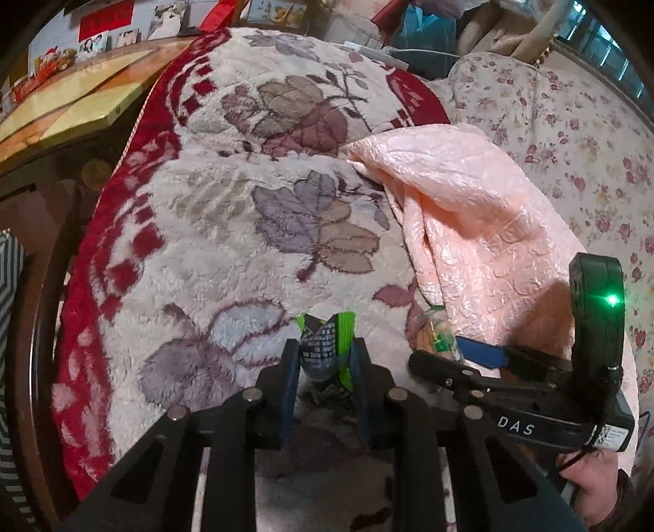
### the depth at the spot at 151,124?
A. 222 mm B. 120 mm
A. 222 mm

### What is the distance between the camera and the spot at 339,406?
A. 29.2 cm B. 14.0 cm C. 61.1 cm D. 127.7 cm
B. 14.0 cm

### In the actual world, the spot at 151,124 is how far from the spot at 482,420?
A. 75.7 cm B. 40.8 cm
B. 40.8 cm

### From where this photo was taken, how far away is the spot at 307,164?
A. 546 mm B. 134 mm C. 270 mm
C. 270 mm

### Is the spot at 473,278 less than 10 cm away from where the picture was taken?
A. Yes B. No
B. No

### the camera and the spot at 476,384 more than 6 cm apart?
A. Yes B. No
A. Yes

